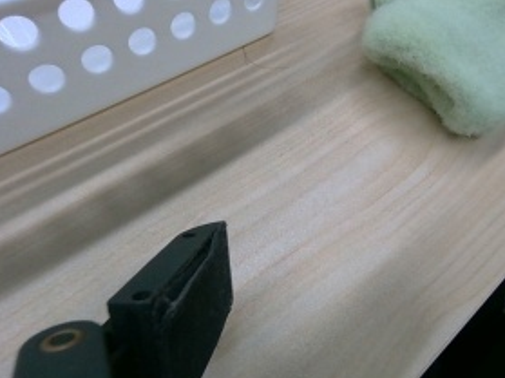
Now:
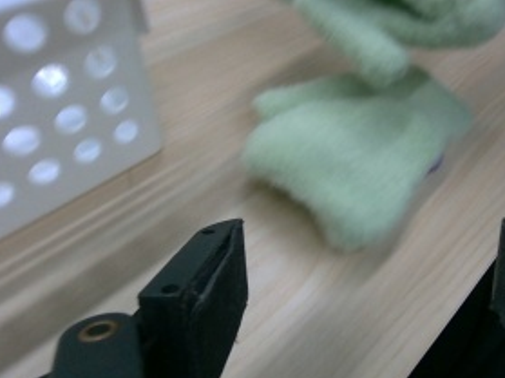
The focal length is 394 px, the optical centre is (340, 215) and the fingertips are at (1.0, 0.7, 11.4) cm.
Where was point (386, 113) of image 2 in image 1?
out of view
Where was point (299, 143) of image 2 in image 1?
[429, 20]
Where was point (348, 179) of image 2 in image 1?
[476, 61]
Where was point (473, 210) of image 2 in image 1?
out of view
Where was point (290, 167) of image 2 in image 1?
[422, 41]
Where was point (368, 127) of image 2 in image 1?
[489, 16]
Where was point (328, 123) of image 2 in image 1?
[452, 7]
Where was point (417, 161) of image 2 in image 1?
out of view
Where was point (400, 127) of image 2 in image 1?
out of view
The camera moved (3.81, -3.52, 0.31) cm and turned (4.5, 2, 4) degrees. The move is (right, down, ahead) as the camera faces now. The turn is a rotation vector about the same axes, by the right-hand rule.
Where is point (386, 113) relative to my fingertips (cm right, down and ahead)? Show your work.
In image 1: out of view, so can't triangulate
Depth ≈ 17.1 cm
Right of the camera = (x - centre x) × depth / focal length = (386 - 340) × 17.1 / 394 = 2.0 cm
Down from the camera = (y - centre y) × depth / focal length = (113 - 215) × 17.1 / 394 = -4.4 cm
Offset = (right, down, depth) - fingertips = (2.0, -4.4, 17.1) - (1.0, 0.7, 11.4) = (1.0, -5.1, 5.7) cm
Is that point where the fingertips would close? no
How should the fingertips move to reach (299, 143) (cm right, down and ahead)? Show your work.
In image 1: (429, 20)
Lens distortion: small
With the camera's turn undone = (429, 20) rotated by (-4.5, -2, -4) degrees = (400, 53)
Disparity in x = 400 - 299 = 101 px
Pixels from centre = 400 - 340 = 60 px
Depth = (focal length × move right - pixels from centre × move ahead) / disparity = (394 × 3.81 - 60 × 0.31) / 101 = (1501.14 - 18.6) / 101 = 1482.54 / 101 = 14.7 cm
Right of the camera = (x - centre x) × depth / focal length = (299 - 340) × 14.7 / 394 = -1.5 cm
Down from the camera = (y - centre y) × depth / focal length = (143 - 215) × 14.7 / 394 = -2.7 cm
Offset = (right, down, depth) - fingertips = (-1.5, -2.7, 14.7) - (1.0, 0.7, 11.4) = (-2.5, -3.4, 3.3) cm
Is that point where the fingertips would close? no
